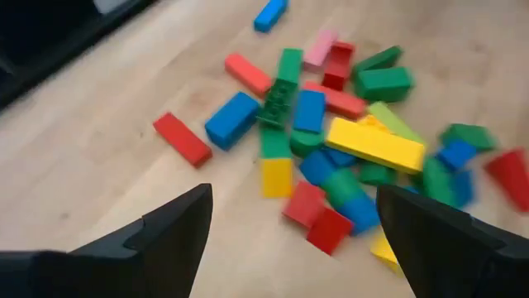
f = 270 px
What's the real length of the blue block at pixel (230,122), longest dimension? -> Approx. 66 millimetres
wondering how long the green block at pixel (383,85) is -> Approx. 67 millimetres
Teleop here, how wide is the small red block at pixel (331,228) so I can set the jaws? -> Approx. 28 millimetres
